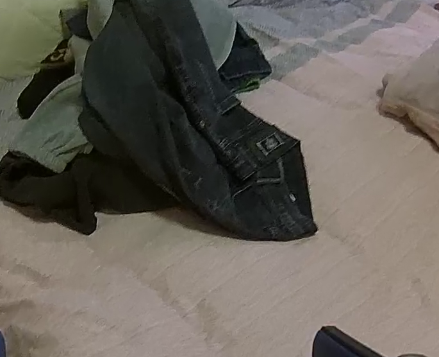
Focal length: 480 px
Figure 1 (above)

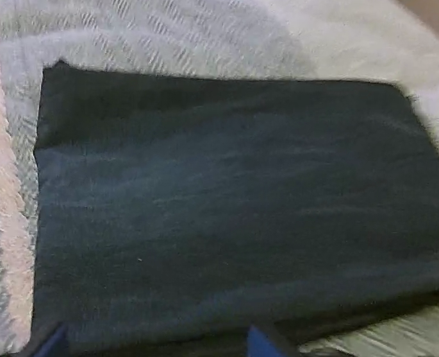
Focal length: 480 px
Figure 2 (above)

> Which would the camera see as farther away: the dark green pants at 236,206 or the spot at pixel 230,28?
The spot at pixel 230,28
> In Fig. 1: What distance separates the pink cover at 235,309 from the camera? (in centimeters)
Roughly 63.9 cm
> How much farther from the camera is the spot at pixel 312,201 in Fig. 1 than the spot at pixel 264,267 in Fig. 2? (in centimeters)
50.4 cm
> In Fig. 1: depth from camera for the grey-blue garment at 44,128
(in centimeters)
Roughly 76.8 cm
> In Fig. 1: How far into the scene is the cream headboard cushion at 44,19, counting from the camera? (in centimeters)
Roughly 105.8 cm
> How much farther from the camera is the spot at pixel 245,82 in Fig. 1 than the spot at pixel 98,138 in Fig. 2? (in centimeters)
65.4 cm
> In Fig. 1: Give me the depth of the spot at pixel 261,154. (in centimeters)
Roughly 84.9 cm
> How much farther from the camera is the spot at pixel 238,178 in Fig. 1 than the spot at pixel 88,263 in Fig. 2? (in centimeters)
49.8 cm
